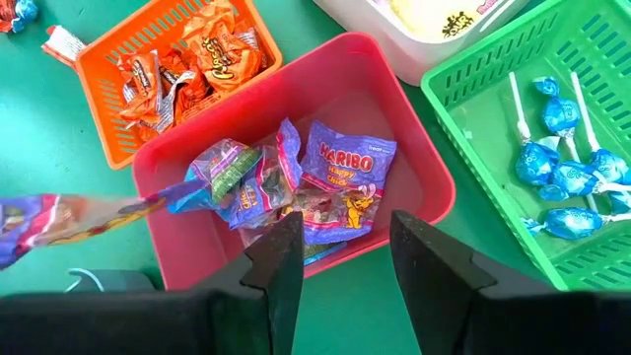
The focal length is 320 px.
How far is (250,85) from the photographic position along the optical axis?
21.0 centimetres

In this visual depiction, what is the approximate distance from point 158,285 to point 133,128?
0.14 metres

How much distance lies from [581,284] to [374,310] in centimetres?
12.4

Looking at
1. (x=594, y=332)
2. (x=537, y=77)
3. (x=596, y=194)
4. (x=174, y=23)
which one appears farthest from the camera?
(x=174, y=23)

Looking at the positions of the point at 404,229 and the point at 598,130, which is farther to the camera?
the point at 598,130

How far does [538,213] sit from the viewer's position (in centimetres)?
21.1

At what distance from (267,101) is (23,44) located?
348 mm

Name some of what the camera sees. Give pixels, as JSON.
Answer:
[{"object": "red bin", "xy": [414, 169]}]

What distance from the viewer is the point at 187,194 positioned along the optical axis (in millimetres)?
223

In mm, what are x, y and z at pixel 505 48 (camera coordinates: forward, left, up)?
(198, -119, 79)

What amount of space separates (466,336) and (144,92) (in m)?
0.28

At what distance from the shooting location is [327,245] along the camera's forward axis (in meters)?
0.23

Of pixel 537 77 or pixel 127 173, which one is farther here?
pixel 127 173

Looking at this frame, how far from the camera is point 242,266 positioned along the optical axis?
2.70 inches

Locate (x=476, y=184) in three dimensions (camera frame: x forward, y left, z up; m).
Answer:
(0.226, -0.115, -0.006)

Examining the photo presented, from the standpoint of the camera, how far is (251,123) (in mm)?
246

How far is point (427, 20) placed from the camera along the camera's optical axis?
0.22 metres

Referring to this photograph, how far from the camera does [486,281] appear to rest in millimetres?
61
